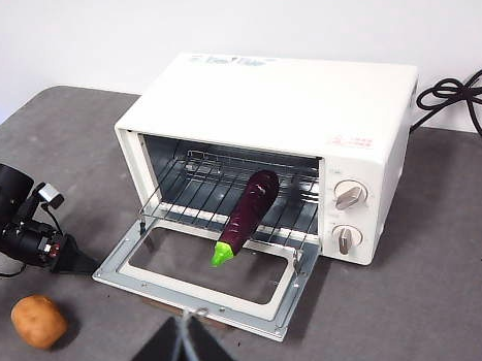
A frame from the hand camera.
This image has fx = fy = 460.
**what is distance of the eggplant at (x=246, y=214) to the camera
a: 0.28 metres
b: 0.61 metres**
b

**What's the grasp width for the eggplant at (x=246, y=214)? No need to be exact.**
0.04 metres

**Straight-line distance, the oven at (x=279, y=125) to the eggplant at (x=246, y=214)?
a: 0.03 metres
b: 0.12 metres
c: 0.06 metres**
b

